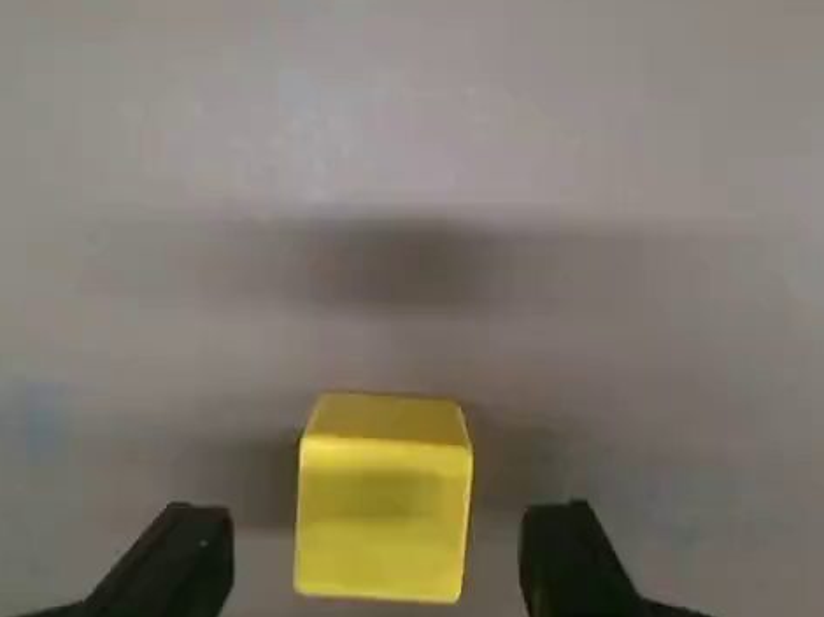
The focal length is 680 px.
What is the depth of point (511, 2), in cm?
22.2
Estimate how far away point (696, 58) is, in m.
0.23
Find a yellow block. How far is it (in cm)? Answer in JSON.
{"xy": [386, 463], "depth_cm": 19.1}
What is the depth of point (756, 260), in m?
0.24
